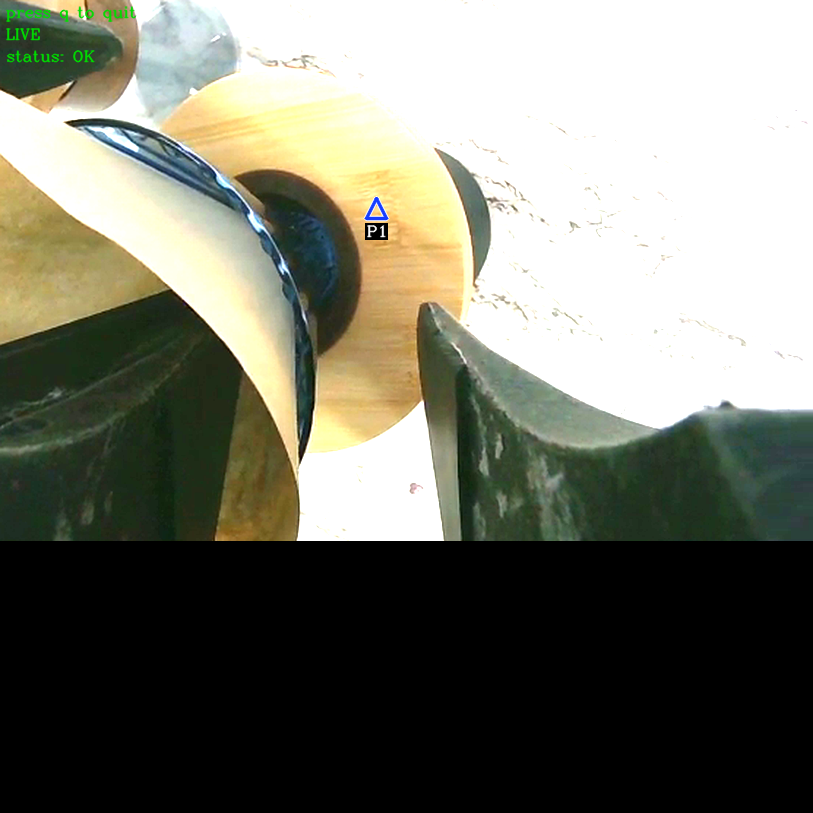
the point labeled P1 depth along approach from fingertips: 2.9 centimetres.
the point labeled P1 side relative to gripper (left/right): Right.
